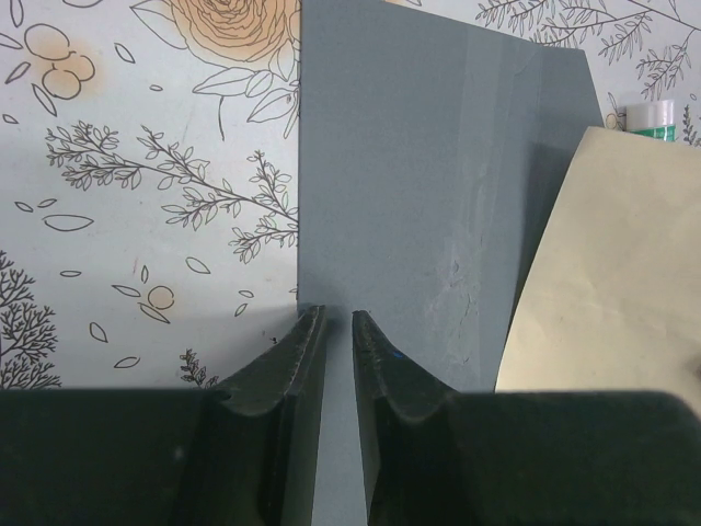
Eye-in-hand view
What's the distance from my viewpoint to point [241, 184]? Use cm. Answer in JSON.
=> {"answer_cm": 13.4}
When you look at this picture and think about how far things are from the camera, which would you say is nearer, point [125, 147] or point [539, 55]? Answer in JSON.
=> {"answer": "point [125, 147]"}
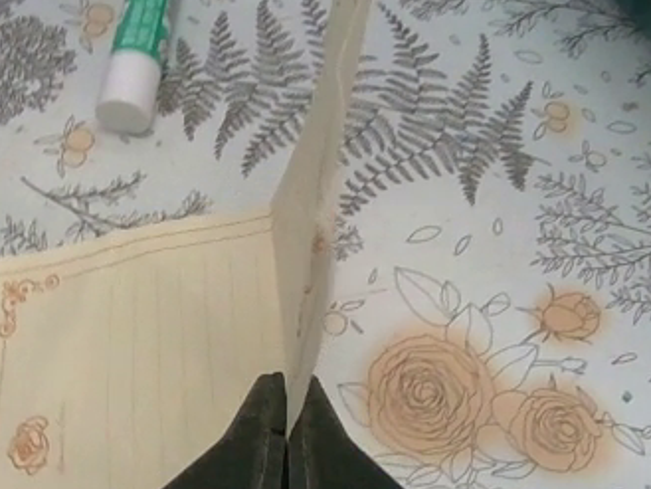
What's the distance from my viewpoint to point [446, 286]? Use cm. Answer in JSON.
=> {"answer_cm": 26.3}
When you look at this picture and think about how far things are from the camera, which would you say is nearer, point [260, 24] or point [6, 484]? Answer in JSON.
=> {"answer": "point [6, 484]"}
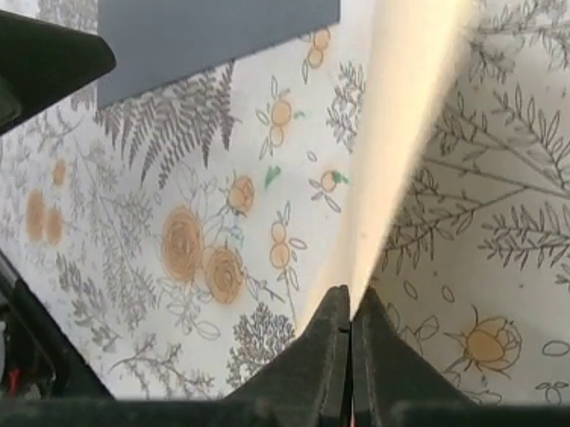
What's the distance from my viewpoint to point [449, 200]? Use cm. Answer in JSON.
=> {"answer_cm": 19.2}
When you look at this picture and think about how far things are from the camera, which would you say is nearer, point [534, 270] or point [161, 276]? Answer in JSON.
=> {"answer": "point [534, 270]"}
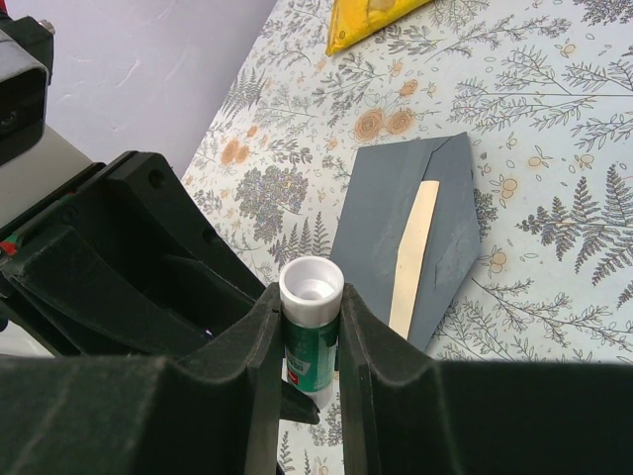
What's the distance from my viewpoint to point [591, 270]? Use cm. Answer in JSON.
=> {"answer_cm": 24.9}
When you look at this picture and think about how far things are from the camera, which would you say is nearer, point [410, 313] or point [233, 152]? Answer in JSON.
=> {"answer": "point [410, 313]"}
